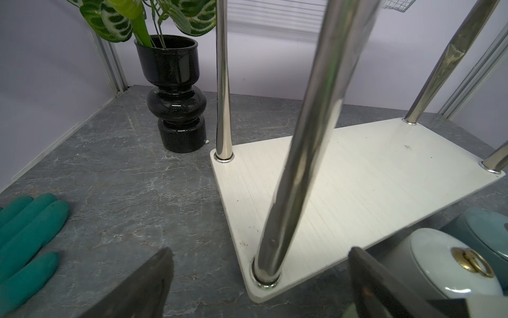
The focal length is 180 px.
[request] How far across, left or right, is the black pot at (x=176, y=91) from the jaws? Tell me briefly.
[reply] Around 0.135 m to the left.
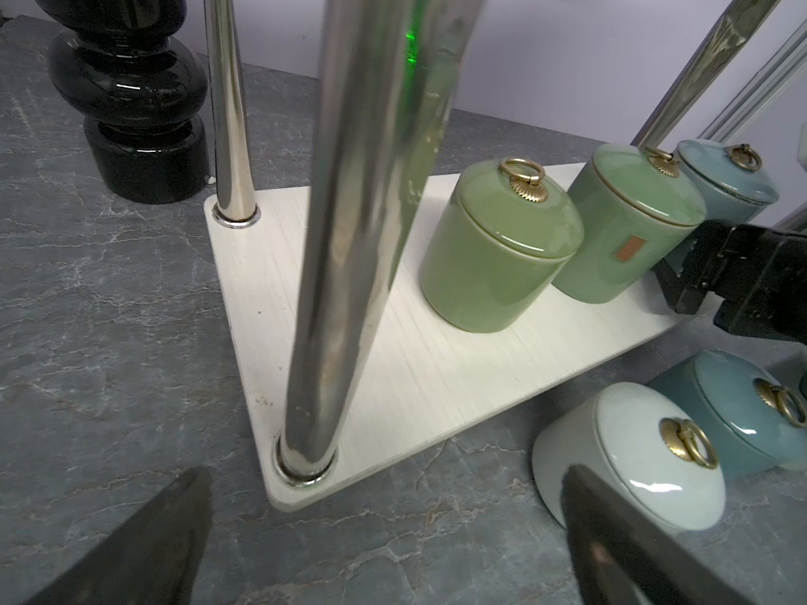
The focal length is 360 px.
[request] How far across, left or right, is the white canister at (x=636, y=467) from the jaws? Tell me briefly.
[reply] Around 0.133 m to the right.
